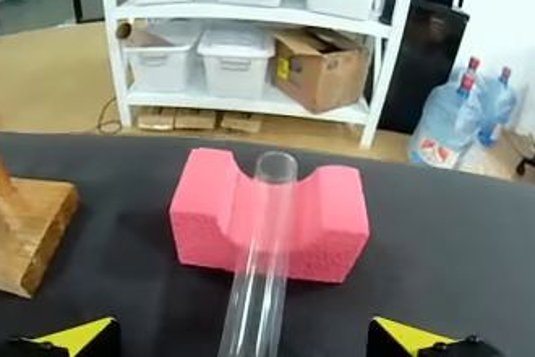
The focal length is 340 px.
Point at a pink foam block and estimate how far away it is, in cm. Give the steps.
Position in the image: (318, 223)
Opposite edges: (171, 204), (369, 229)
Apparent size = √((369 − 171)² + (229 − 204)²) = 200 px
Real size ≈ 8.1 cm
Depth = focal length × real size / apparent size = 340 × 8.1 / 200 = 13.8 cm
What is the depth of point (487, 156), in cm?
158.5
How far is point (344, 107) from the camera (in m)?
1.464
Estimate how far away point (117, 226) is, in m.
0.173
